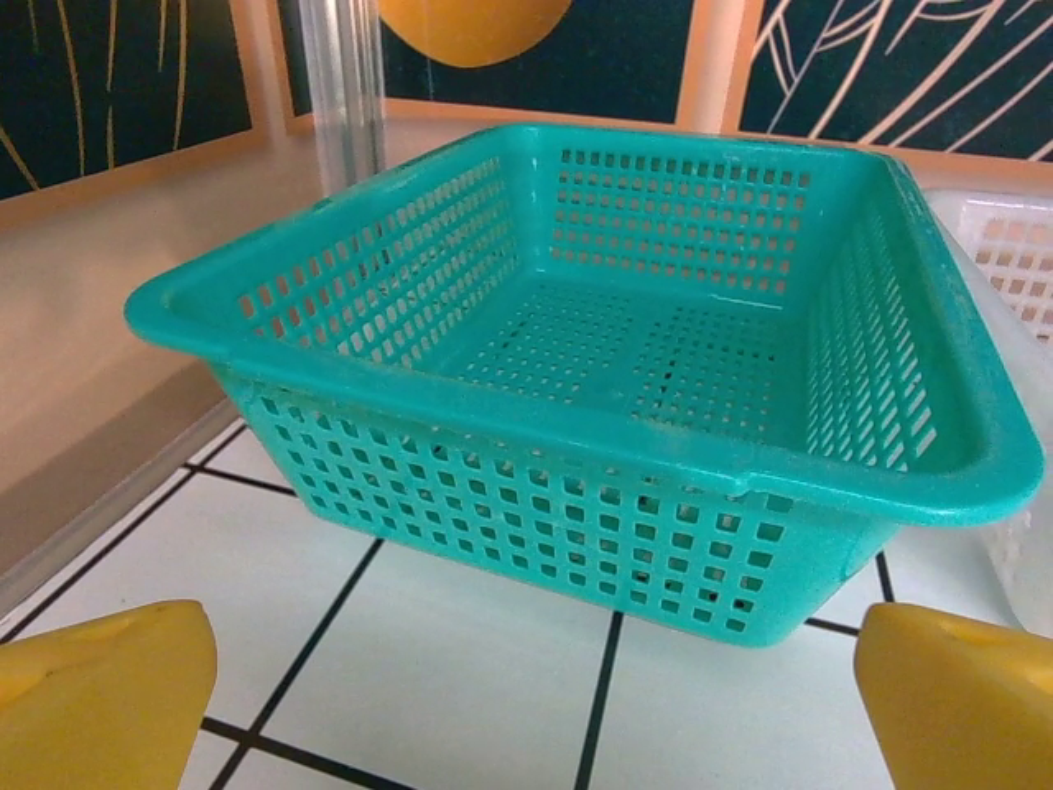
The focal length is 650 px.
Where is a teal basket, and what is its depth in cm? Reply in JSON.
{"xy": [655, 377], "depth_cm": 36.8}
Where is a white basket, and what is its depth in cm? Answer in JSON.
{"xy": [996, 231], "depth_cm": 34.7}
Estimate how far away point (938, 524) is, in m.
0.13
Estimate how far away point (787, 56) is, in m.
0.40
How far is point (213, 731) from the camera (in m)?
0.20
